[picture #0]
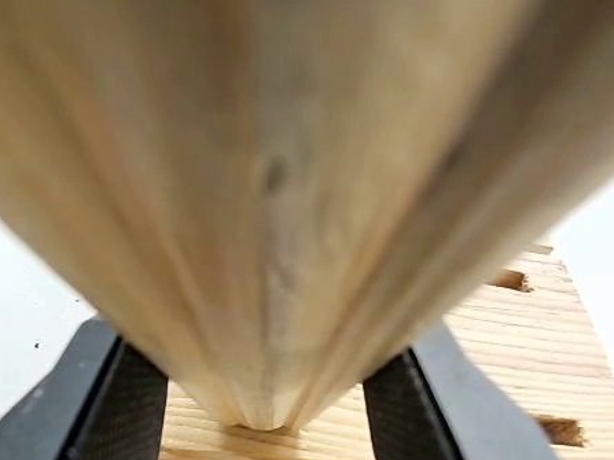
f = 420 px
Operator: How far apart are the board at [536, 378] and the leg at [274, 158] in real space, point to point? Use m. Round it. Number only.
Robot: 0.14
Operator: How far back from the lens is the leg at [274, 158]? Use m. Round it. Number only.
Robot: 0.04
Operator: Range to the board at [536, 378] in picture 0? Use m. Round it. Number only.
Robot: 0.15
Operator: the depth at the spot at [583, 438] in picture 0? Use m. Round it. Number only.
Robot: 0.14
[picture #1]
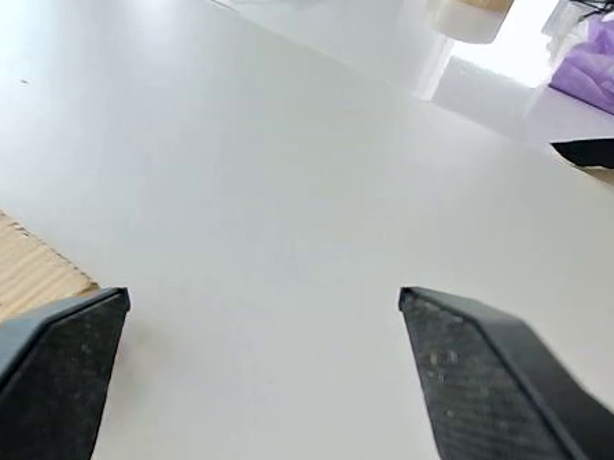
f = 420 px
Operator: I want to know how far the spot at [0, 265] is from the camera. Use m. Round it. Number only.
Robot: 0.14
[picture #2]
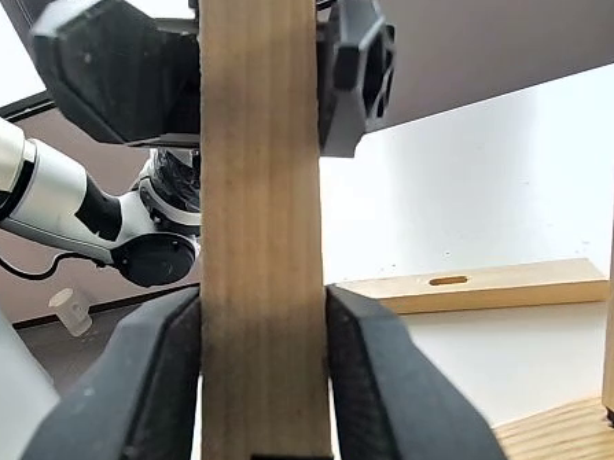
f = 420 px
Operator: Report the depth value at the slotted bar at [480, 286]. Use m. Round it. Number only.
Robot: 0.35
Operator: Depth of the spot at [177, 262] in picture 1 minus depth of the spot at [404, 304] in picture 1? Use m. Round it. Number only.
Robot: 0.09
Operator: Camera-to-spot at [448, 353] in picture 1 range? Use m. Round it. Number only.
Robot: 0.08
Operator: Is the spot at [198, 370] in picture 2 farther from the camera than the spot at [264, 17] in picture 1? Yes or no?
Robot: No.
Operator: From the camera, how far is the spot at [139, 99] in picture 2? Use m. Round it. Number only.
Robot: 0.15
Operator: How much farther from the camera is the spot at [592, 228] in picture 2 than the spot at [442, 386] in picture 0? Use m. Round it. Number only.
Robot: 0.34
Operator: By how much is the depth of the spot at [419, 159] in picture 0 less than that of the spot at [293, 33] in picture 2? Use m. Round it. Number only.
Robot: 0.07
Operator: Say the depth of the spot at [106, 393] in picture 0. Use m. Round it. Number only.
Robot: 0.06
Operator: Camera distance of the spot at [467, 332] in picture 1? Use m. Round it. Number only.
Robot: 0.07
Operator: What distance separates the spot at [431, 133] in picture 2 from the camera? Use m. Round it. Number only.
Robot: 0.74
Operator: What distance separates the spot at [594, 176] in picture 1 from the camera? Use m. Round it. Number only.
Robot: 0.34
